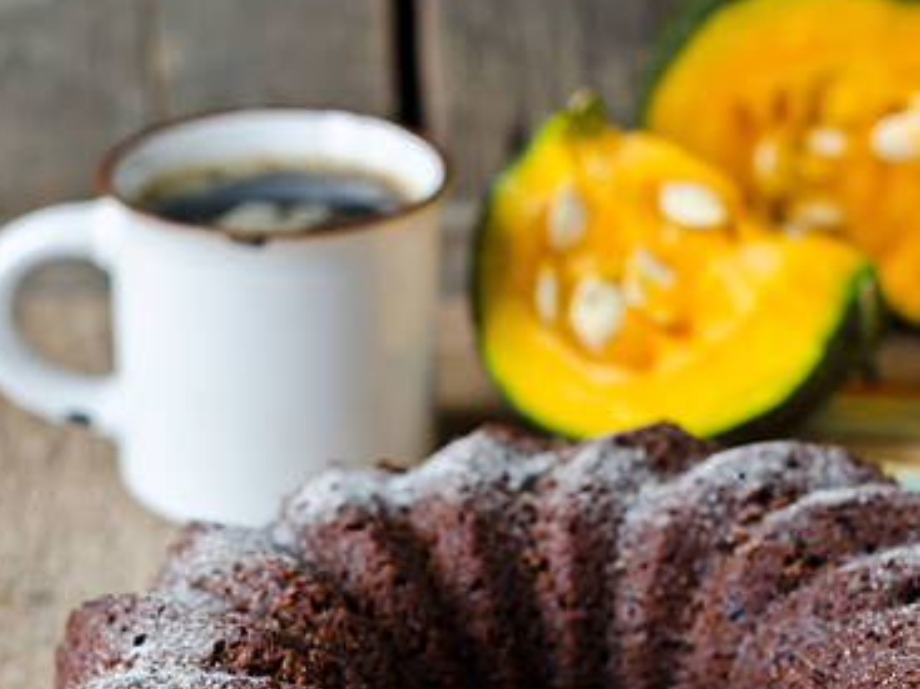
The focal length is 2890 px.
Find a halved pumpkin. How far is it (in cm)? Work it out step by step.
Position in the image: (655, 289)
Edges: (480, 229), (856, 359)
Span in pixels = √((856 − 480)² + (359 − 229)²) = 398 px
Physical span ≈ 9.9 cm
Distance = focal length × physical span / span in pixels = 2890 × 9.9 / 398 = 71.9 cm
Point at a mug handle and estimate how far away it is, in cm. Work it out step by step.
Position in the image: (1, 314)
Edges: (28, 214), (46, 419)
Span in pixels = √((46 − 28)² + (419 − 214)²) = 206 px
Physical span ≈ 5.1 cm
Distance = focal length × physical span / span in pixels = 2890 × 5.1 / 206 = 71.5 cm
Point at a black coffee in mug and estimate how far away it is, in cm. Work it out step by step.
Position in the image: (269, 196)
Edges: (134, 199), (407, 196)
Span in pixels = √((407 − 134)² + (199 − 196)²) = 273 px
Physical span ≈ 6.7 cm
Distance = focal length × physical span / span in pixels = 2890 × 6.7 / 273 = 70.9 cm
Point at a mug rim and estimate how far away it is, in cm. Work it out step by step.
Position in the image: (266, 236)
Edges: (96, 169), (449, 179)
Span in pixels = √((449 − 96)² + (179 − 169)²) = 353 px
Physical span ≈ 8.6 cm
Distance = focal length × physical span / span in pixels = 2890 × 8.6 / 353 = 70.4 cm
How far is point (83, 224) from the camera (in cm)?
70.3
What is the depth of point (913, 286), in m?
0.754
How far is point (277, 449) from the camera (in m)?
0.695
